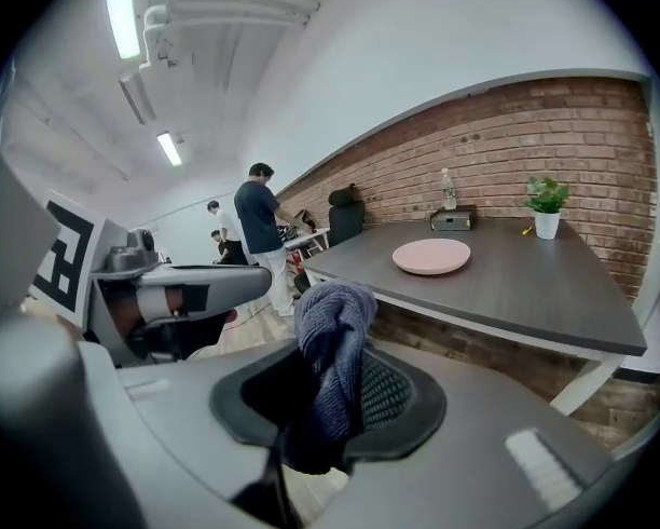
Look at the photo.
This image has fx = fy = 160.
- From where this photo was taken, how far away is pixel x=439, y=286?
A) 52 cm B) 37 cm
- B) 37 cm
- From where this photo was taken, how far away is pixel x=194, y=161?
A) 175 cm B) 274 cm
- B) 274 cm
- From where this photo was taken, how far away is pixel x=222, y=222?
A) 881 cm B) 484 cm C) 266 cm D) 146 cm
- C) 266 cm
